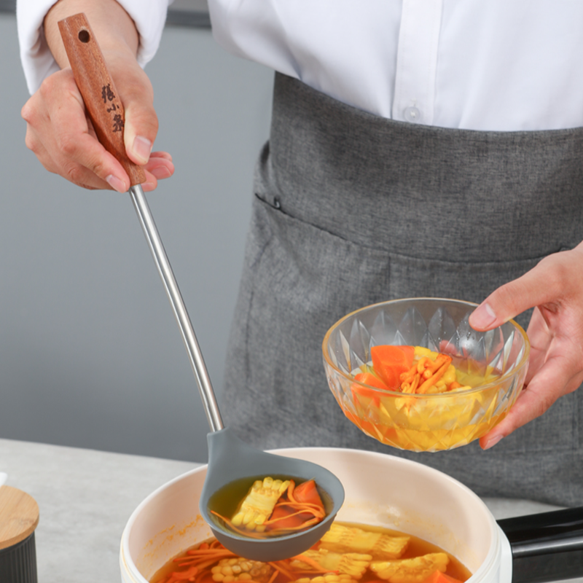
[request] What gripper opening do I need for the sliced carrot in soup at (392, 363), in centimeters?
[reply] The sliced carrot in soup at (392, 363): about 2.4 cm.
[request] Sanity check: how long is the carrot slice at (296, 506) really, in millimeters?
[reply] It comes to about 36 mm.
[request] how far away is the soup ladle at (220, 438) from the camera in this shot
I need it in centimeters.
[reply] 64.1 cm or so.
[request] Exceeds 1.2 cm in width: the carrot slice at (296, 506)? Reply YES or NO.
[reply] YES
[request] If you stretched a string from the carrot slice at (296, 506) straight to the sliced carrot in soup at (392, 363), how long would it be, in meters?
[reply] Estimated: 0.105 m.
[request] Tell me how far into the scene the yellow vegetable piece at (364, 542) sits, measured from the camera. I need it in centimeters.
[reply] 66.3 cm.
